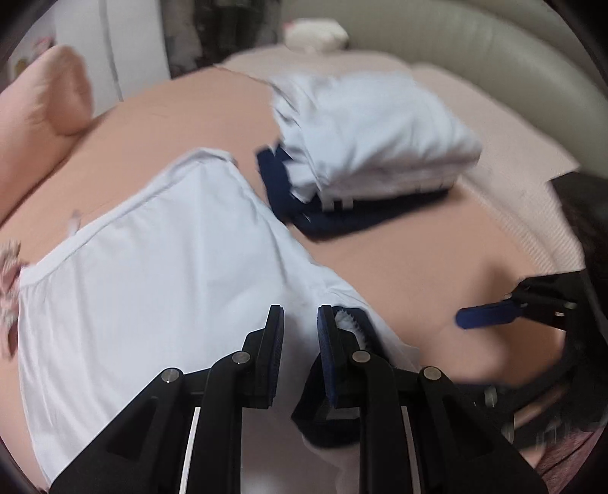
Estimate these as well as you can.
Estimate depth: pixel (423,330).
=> 159 mm
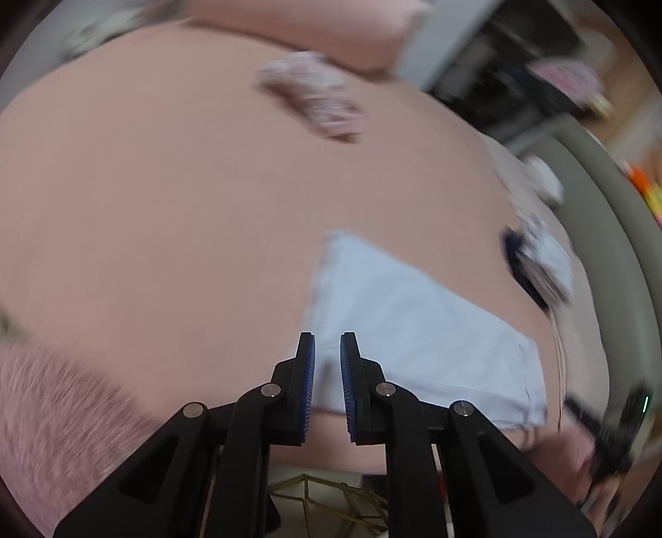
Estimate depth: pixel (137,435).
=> 114 mm
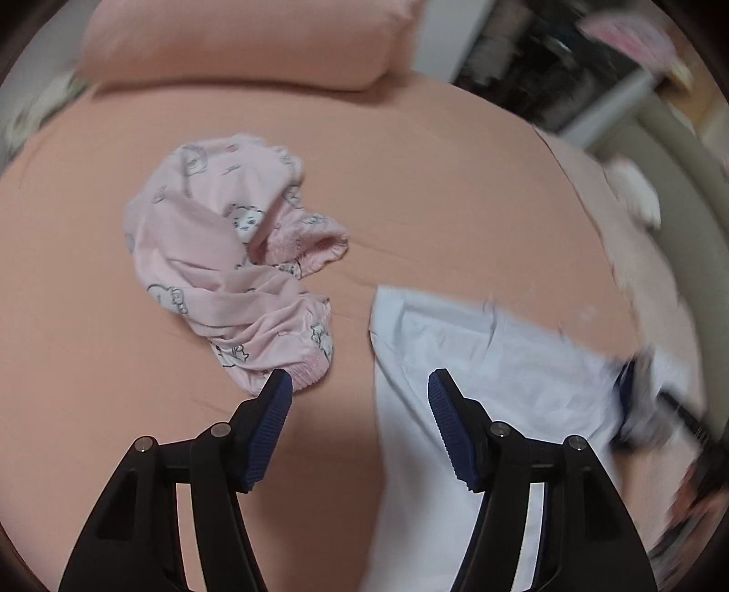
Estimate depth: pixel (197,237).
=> 169 mm
